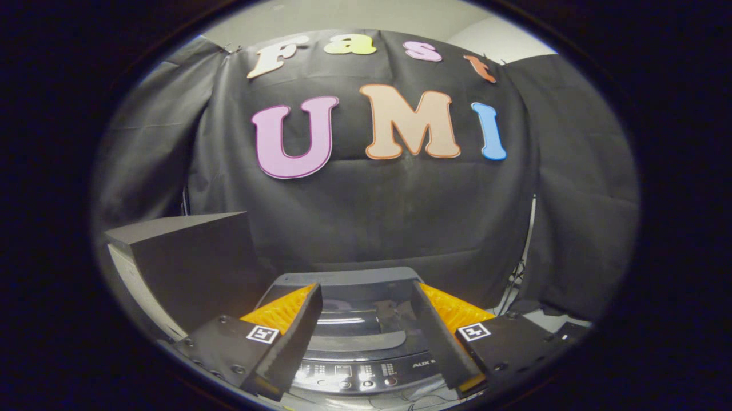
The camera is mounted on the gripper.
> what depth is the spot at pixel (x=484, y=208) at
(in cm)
About 65 centimetres
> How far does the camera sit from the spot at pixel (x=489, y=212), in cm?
About 65 centimetres
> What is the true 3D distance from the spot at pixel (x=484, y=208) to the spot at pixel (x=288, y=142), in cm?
About 77 centimetres
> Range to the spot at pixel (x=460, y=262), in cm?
About 68 centimetres
